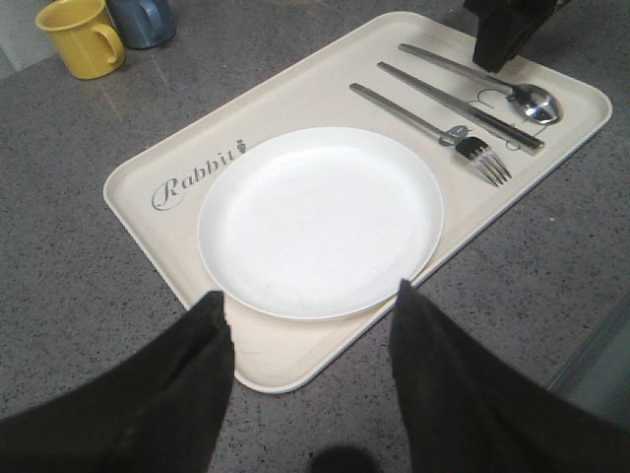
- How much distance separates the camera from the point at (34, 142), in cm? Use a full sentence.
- The point at (34, 142) is at a depth of 49.8cm.
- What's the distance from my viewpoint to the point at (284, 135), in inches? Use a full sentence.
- The point at (284, 135) is at a depth of 16.5in.
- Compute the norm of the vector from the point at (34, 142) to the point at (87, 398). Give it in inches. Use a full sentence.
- The point at (34, 142) and the point at (87, 398) are 20.0in apart.
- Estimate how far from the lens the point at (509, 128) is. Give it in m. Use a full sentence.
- From the viewpoint of this photo, the point at (509, 128) is 0.412m away.
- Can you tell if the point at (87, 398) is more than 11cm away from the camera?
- No.
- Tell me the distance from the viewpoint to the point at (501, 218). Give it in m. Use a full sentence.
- From the lens, the point at (501, 218) is about 0.360m away.
